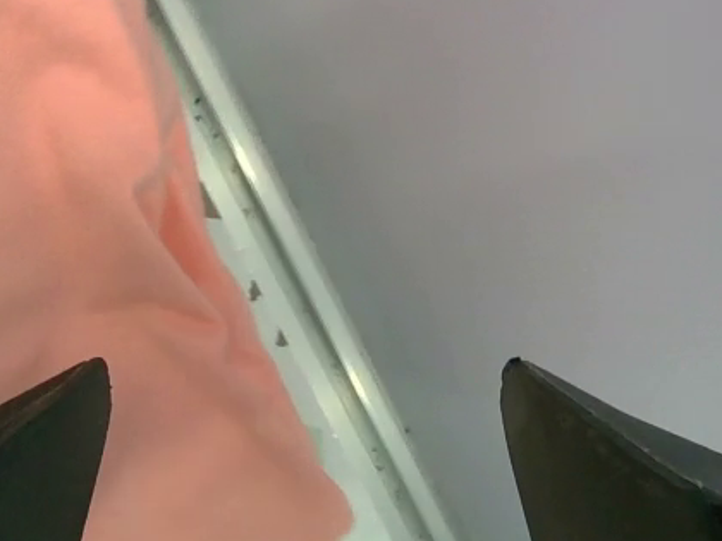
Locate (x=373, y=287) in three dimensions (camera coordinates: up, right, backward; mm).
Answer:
(-7, 5, -266)

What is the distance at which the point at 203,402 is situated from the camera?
0.21m

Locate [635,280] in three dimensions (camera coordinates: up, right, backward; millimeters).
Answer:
(-3, 73, -186)

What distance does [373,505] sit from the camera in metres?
0.26

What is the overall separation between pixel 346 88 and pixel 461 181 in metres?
0.05

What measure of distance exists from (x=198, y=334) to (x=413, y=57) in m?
0.10

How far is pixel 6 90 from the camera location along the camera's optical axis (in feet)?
0.58

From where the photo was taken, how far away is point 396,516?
0.887ft

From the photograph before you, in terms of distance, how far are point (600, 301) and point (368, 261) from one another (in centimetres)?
9.3

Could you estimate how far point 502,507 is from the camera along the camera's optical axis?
0.910 ft

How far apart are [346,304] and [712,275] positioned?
14.5 centimetres

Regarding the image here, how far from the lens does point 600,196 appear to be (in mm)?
181

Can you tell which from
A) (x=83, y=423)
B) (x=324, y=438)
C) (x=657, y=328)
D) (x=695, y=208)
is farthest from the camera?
(x=324, y=438)

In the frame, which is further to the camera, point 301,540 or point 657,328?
point 301,540

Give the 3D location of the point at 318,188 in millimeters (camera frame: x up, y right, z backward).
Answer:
(31, -17, -260)

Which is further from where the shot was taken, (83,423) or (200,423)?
(200,423)

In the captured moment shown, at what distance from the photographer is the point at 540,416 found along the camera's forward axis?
0.13 meters

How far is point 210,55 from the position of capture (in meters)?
0.24

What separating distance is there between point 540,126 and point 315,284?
4.34 inches

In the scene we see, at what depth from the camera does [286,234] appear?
255 mm

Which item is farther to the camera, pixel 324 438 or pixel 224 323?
pixel 324 438

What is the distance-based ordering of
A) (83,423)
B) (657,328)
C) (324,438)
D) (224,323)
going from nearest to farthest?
(83,423) → (657,328) → (224,323) → (324,438)

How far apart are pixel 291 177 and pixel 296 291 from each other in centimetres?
4.6
